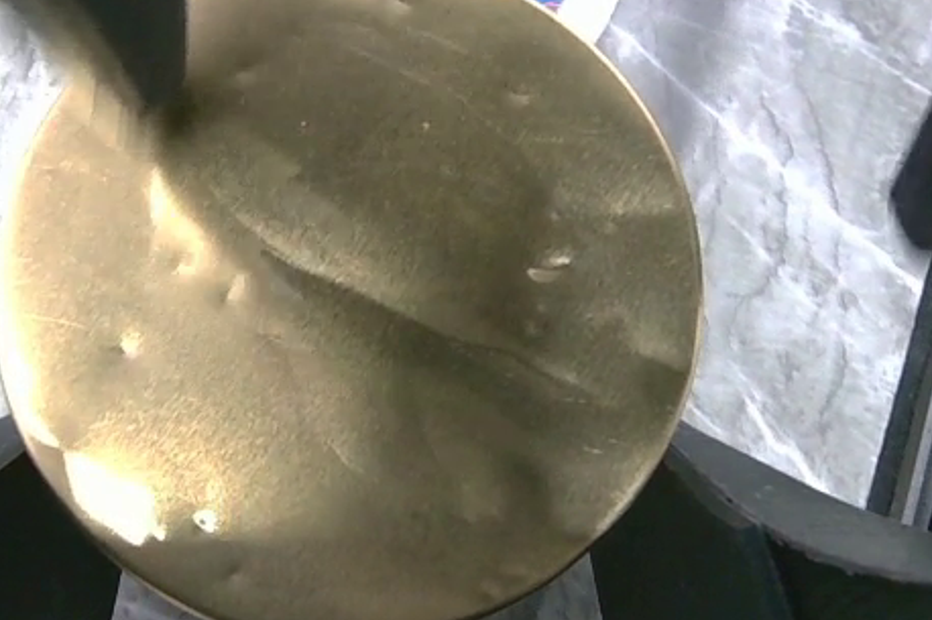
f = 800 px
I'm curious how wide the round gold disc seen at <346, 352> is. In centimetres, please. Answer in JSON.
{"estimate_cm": 7.8}
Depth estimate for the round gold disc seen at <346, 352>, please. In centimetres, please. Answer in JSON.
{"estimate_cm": 8.7}
